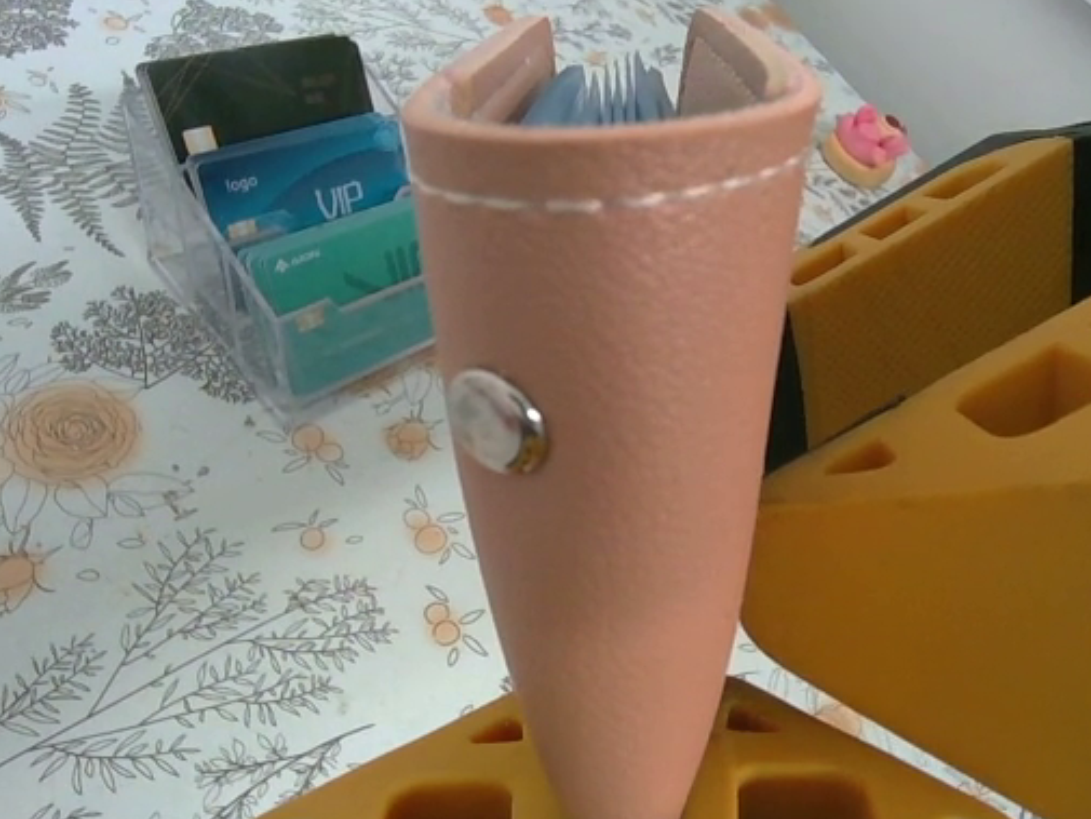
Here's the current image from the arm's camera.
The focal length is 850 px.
In terms of distance to the camera, which is greater: the black VIP credit card or the round metal snap @ (x=495, y=424)?
The black VIP credit card
What distance is the card holder @ (x=299, y=355) from the camera at? I need it in cm.
31.5 centimeters
What would you say the width of the black VIP credit card is? I need it in cm.
3.2 centimeters
